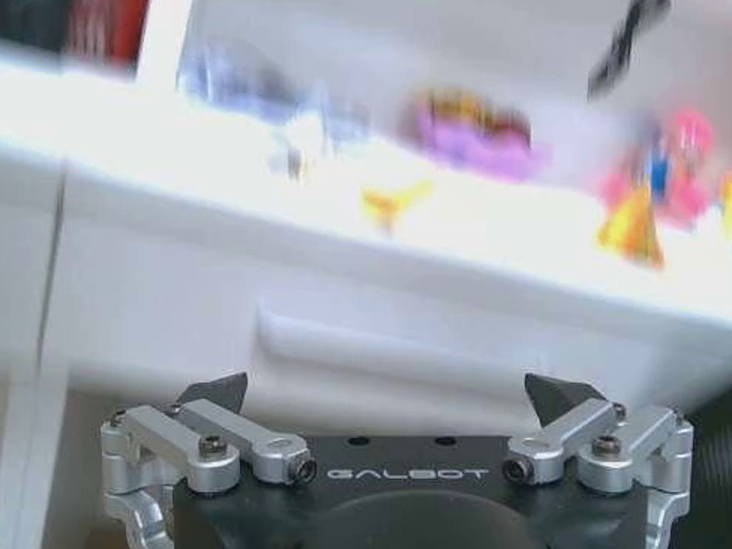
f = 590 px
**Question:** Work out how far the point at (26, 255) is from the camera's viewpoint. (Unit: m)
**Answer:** Depth: 0.327 m.

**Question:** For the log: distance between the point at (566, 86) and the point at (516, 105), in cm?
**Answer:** They're about 7.9 cm apart.

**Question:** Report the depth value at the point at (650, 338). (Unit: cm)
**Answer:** 44.3 cm or so.

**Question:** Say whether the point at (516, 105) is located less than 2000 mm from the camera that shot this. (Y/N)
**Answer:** Y

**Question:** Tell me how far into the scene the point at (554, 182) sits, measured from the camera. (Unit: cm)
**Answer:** Around 91.5 cm.

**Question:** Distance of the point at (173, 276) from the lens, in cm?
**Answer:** It's about 34.8 cm away.

